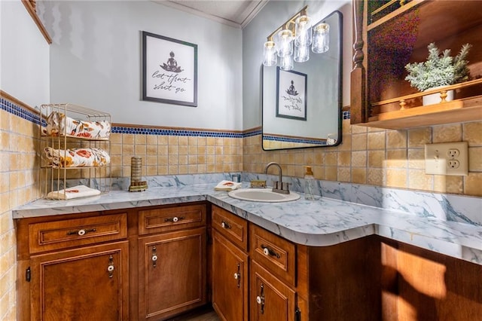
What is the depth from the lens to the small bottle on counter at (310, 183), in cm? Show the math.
Opposite edges: (308, 165), (309, 200)
True span parallel to the image plane ≈ 20.3 cm
Apparent span = √((309 − 308)² + (200 − 165)²) = 35 px
Focal length ≈ 230 px
Distance from the camera = focal length × true span ÷ apparent span = 230 × 20.3 ÷ 35 = 133.4 cm
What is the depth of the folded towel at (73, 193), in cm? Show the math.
Opposite edges: (46, 197), (99, 190)
True span parallel to the image plane ≈ 31.7 cm
Apparent span = √((99 − 46)² + (197 − 190)²) = 53 px
Distance from the camera = focal length × true span ÷ apparent span = 230 × 31.7 ÷ 53 = 137.6 cm
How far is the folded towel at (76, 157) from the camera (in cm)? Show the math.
Opposite edges: (45, 156), (110, 158)
True span parallel to the image plane ≈ 39.0 cm
Apparent span = √((110 − 45)² + (158 − 156)²) = 65 px
Distance from the camera = focal length × true span ÷ apparent span = 230 × 39.0 ÷ 65 = 138.0 cm
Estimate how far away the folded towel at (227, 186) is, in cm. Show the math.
Opposite edges: (215, 186), (240, 186)
True span parallel to the image plane ≈ 19.2 cm
Apparent span = 240 − 215 = 25 px
Distance from the camera = focal length × true span ÷ apparent span = 230 × 19.2 ÷ 25 = 176.6 cm
